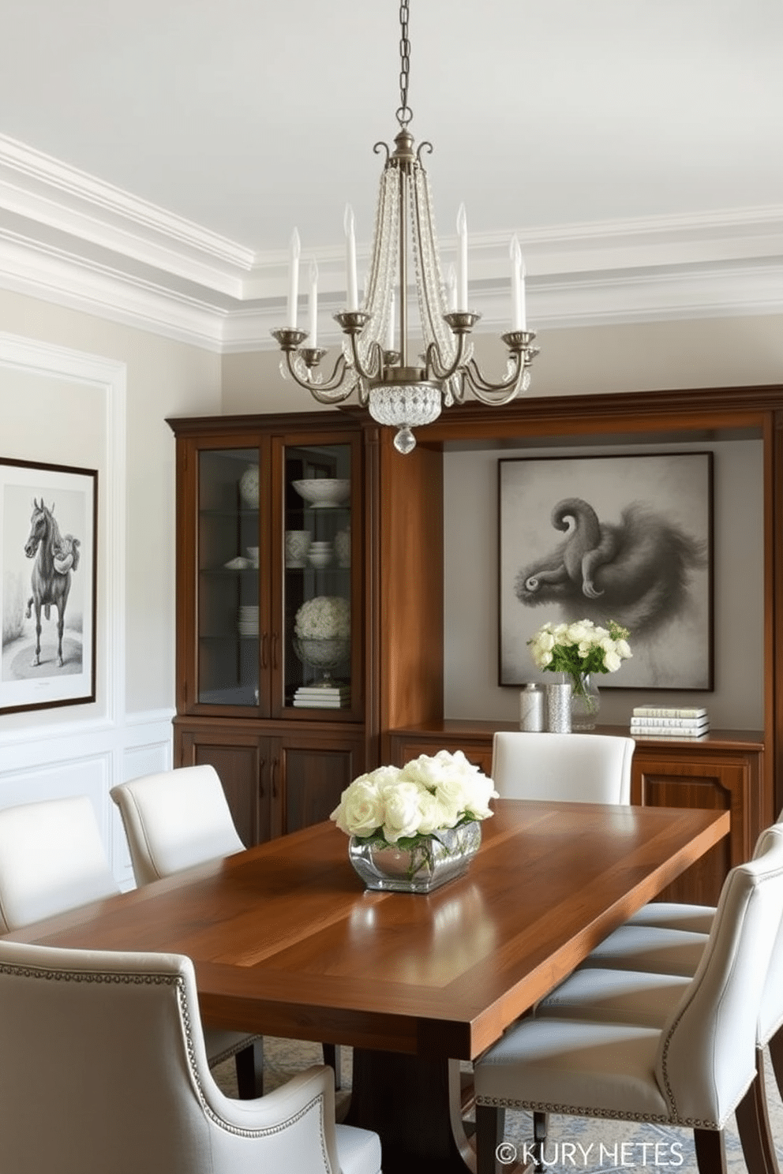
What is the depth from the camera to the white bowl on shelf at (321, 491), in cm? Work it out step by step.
Edge pixels: (293, 487), (350, 487)
True span parallel to the image plane ≈ 23.5 cm
Apparent span = 350 − 293 = 57 px
Focal length ≈ 1330 px
Depth = focal length × true span ÷ apparent span = 1330 × 23.5 ÷ 57 = 548.3 cm
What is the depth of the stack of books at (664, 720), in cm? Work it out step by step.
Edge pixels: (630, 722), (709, 724)
True span parallel to the image plane ≈ 29.6 cm
Apparent span = √((709 − 630)² + (724 − 722)²) = 79 px
Depth = focal length × true span ÷ apparent span = 1330 × 29.6 ÷ 79 = 498.3 cm
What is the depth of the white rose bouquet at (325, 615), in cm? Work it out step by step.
Edge pixels: (294, 617), (350, 617)
True span parallel to the image plane ≈ 22.8 cm
Apparent span = 350 − 294 = 56 px
Depth = focal length × true span ÷ apparent span = 1330 × 22.8 ÷ 56 = 541.5 cm
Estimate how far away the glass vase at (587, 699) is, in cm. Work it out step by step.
Edge pixels: (583, 674), (581, 732)
True span parallel to the image plane ≈ 22.5 cm
Apparent span = √((583 − 581)² + (732 − 674)²) = 58 px
Depth = focal length × true span ÷ apparent span = 1330 × 22.5 ÷ 58 = 515.9 cm
